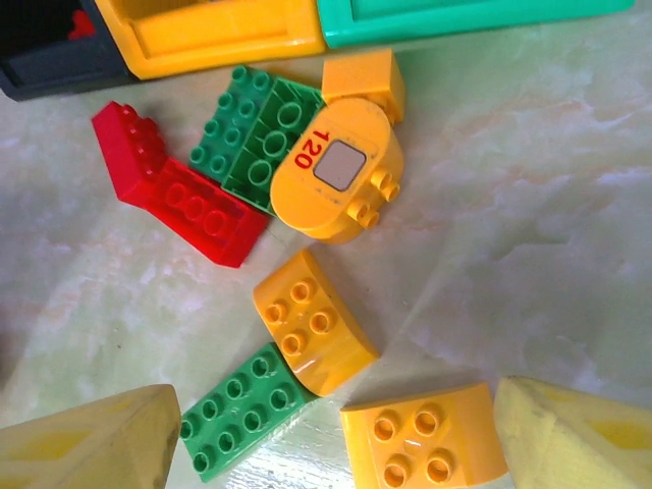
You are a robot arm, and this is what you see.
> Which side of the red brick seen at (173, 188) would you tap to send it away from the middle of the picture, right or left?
right
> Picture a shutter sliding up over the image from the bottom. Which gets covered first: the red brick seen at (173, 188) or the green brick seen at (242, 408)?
the green brick
